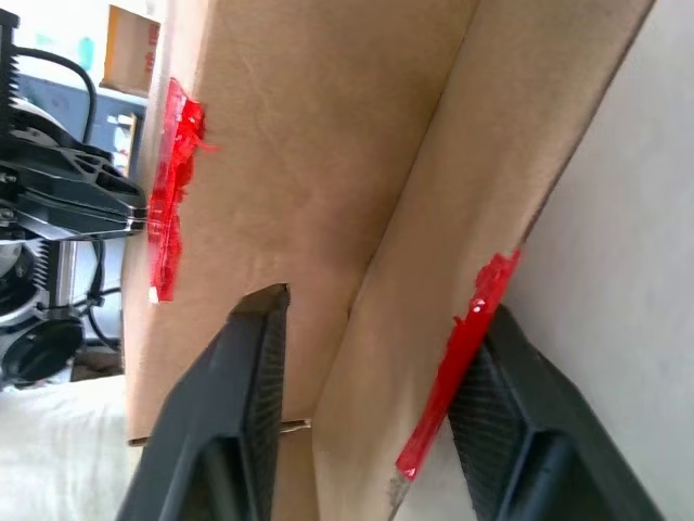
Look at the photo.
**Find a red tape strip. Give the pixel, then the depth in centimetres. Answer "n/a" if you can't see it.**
column 460, row 346, 6.8 centimetres

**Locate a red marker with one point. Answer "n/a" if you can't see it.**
n/a

